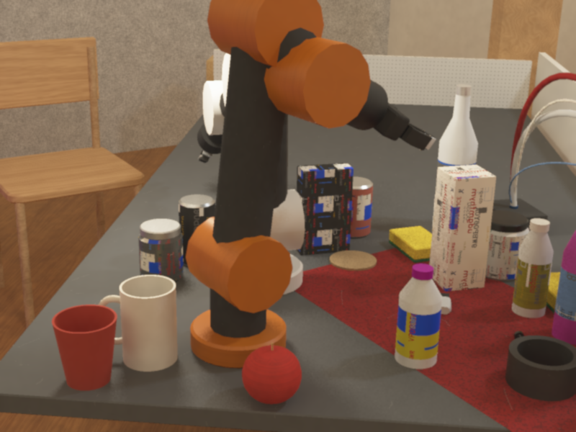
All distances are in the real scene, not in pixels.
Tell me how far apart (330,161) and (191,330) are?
1.049 meters

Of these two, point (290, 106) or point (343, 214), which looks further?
point (343, 214)

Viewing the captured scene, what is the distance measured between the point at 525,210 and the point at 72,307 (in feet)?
3.243

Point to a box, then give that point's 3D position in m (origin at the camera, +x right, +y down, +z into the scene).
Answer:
[461, 226], at (0.295, 0.018, 1.427)

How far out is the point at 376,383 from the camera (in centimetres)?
117.4

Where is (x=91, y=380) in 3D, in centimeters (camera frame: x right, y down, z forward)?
(-26.6, 22.2, 113.5)

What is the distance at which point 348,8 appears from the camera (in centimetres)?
515.6

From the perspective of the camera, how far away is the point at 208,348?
1202 mm

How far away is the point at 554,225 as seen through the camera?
5.878 ft

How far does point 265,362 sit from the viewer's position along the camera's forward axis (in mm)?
1089

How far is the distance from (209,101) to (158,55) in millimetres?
3053

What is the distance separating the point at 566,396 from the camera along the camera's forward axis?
3.748 ft

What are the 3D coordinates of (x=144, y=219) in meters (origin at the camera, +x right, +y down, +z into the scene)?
(-0.302, 0.008, 1.768)

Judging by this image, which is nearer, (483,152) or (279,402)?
(279,402)

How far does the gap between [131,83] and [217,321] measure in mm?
3525

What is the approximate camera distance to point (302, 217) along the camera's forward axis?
1412 millimetres

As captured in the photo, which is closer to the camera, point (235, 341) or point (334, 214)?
point (235, 341)

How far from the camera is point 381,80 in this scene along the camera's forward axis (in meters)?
2.871
